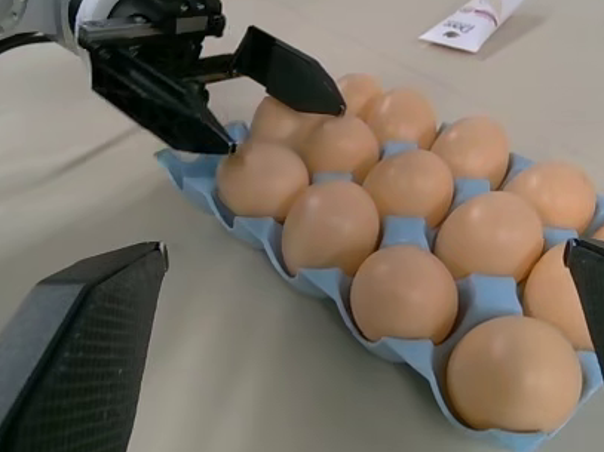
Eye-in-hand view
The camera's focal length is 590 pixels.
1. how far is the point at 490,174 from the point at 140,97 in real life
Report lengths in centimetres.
Approx. 18.1 centimeters.
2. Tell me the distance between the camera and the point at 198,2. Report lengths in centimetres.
Approx. 29.8 centimeters.
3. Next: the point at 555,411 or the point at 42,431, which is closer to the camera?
The point at 42,431.
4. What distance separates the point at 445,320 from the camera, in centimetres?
Approx. 22.7 centimeters.
